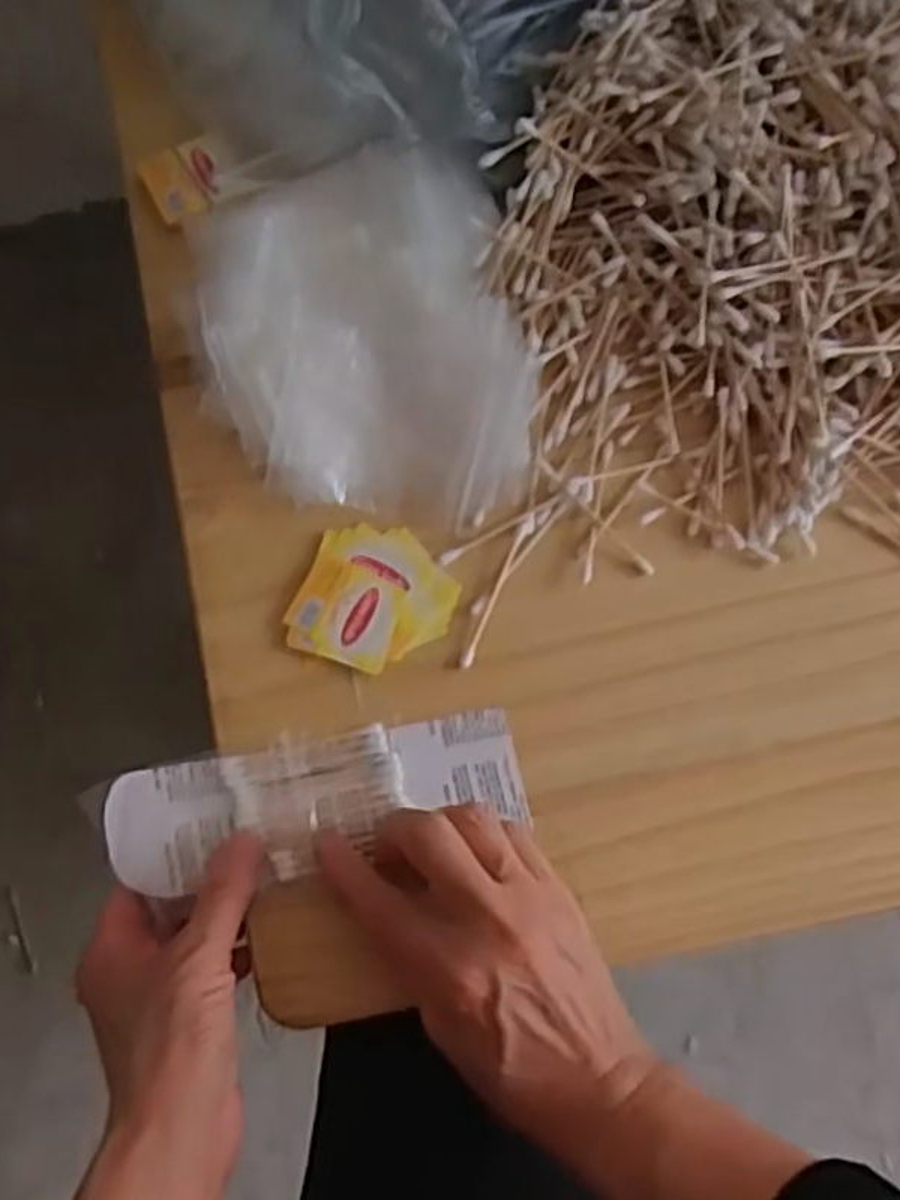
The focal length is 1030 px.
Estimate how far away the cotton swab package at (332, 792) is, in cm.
43.2
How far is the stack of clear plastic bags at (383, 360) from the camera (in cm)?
46.7
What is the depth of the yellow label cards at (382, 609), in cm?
45.6
